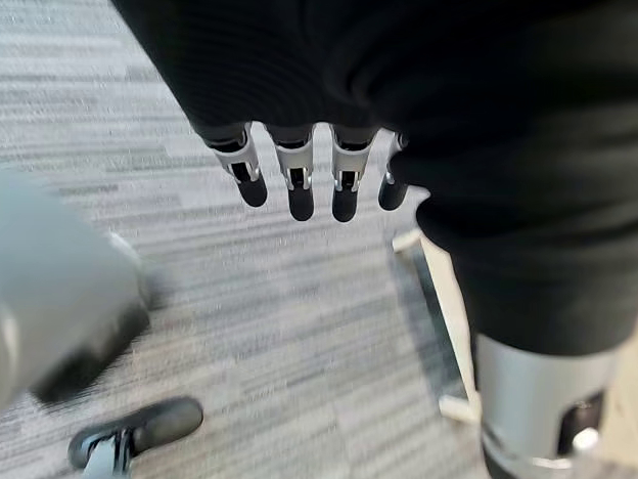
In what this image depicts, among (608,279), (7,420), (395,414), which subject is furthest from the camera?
(395,414)

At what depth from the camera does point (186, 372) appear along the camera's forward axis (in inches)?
20.99

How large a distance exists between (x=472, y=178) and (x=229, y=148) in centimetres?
10.5

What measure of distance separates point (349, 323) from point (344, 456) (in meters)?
0.25

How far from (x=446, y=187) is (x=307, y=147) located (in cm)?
10.4

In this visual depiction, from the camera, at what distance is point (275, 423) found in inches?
22.15

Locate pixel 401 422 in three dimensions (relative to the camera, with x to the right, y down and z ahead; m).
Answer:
(0.169, 0.376, 0.639)

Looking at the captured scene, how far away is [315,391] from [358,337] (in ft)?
0.44

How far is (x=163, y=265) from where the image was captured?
1.825ft

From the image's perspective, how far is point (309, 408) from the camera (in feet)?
1.93

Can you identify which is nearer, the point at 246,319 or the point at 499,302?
the point at 499,302

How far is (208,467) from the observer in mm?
513

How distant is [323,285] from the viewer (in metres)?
0.65

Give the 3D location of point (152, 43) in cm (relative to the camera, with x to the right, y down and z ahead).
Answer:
(-3.4, -4.0, 6.9)

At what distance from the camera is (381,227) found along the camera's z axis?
2.383 ft

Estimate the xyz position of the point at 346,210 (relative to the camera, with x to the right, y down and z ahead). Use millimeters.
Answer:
(17, -18, 198)

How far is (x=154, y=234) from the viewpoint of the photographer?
56.4cm

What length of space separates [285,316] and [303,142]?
0.51 m

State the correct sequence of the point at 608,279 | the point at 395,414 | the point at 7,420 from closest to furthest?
the point at 608,279, the point at 7,420, the point at 395,414

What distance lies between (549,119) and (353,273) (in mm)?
642

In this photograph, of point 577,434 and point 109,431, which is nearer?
point 577,434

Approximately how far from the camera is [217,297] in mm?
578

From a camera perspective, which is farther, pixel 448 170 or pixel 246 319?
pixel 246 319
